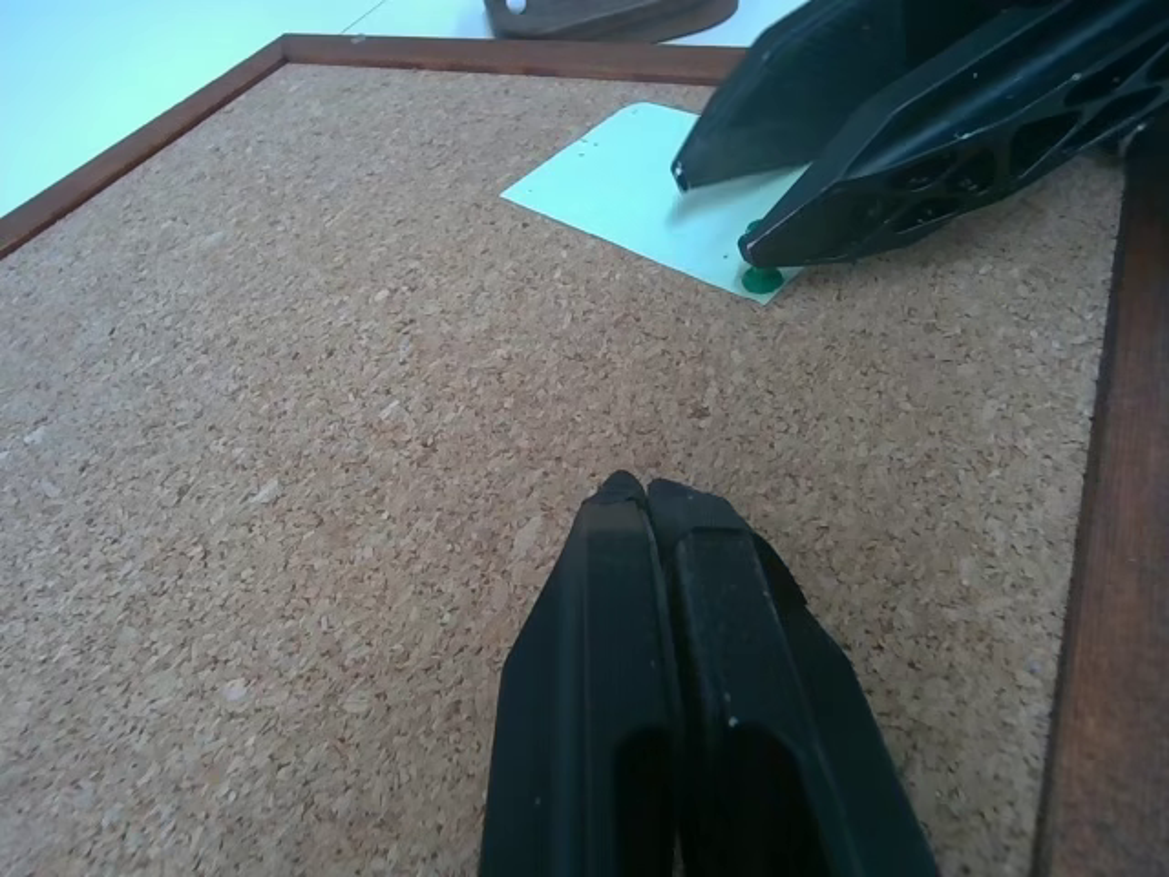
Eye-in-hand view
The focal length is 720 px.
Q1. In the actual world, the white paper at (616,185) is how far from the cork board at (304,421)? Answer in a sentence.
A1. The Euclidean distance from the white paper at (616,185) to the cork board at (304,421) measures 8.7 centimetres.

